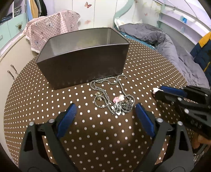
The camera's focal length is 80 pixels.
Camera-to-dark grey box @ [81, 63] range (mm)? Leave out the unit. 108
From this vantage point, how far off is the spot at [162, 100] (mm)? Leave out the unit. 113
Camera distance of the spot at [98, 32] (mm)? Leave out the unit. 161
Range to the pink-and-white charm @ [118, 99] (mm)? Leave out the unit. 119
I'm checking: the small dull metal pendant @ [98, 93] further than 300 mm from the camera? No
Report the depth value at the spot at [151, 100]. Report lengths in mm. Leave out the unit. 129
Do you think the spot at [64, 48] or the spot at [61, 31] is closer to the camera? spot at [64, 48]
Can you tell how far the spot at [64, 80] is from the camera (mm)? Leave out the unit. 121
